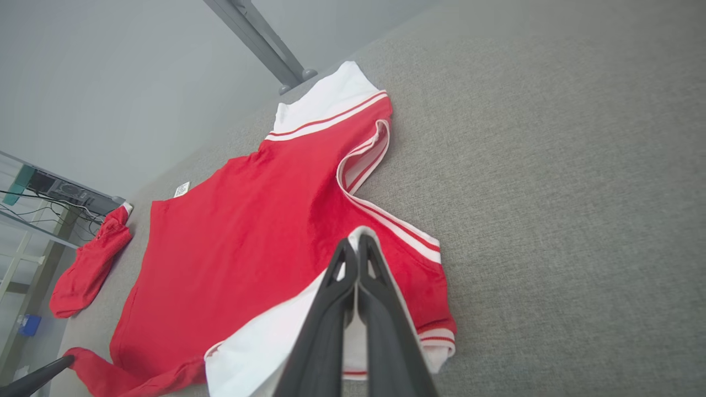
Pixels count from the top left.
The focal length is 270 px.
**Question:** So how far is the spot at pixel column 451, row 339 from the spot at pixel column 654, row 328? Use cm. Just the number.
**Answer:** 9.4

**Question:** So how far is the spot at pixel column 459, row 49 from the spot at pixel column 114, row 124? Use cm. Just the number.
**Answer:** 94.5

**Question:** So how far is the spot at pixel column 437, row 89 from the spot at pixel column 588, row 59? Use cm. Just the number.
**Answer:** 10.9

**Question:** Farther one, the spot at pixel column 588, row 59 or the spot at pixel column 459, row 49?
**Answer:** spot at pixel column 459, row 49

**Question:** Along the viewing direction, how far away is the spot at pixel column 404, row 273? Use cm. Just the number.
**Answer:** 18.3

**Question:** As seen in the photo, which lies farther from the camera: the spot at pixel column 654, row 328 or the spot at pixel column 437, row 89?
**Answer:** spot at pixel column 437, row 89

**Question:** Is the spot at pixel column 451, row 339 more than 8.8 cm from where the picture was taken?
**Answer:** Yes

